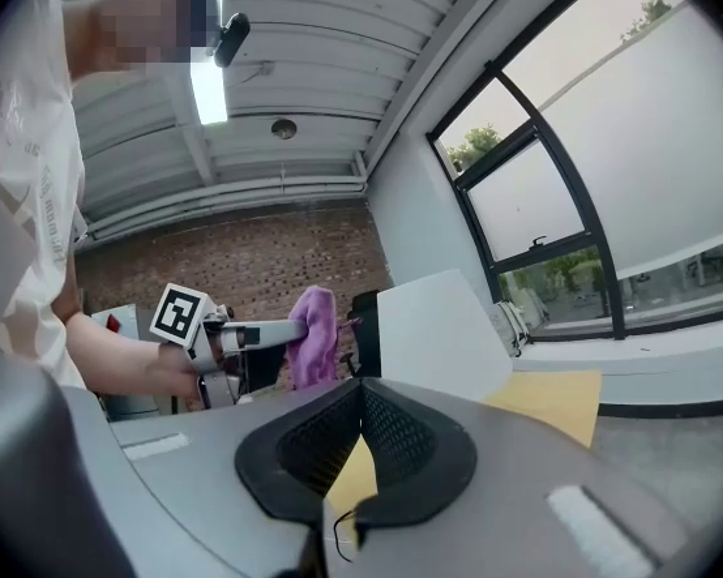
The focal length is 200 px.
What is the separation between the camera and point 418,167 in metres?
1.637

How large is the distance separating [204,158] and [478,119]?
97.29 inches

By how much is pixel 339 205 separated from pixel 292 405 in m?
2.661

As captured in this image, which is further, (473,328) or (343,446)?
(473,328)

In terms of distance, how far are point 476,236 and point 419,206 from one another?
2.001ft

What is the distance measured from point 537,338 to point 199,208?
11.207 feet

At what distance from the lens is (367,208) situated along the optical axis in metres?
2.589

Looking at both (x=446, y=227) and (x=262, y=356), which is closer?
(x=262, y=356)

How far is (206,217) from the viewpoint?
73.32 inches

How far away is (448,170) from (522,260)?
3.494 ft

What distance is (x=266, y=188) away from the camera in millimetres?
1861

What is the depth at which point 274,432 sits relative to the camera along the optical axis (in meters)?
0.066

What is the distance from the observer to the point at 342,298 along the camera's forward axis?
2.268 meters

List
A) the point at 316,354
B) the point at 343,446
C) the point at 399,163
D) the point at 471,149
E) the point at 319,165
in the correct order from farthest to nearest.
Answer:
the point at 319,165 → the point at 399,163 → the point at 471,149 → the point at 316,354 → the point at 343,446

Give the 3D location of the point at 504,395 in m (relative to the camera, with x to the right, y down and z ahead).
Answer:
(0.385, 0.294, 0.432)

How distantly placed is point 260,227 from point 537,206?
262.5 centimetres

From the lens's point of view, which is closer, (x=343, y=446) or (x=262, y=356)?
(x=343, y=446)

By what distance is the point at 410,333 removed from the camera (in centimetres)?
27.3

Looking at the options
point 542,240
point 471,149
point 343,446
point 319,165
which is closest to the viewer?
point 343,446

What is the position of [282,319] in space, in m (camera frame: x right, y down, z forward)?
(-0.834, 0.322, 2.000)

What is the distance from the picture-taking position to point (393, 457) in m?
0.077

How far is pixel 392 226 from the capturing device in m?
2.260

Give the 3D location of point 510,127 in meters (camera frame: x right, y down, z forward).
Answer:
(1.143, -1.220, 1.005)
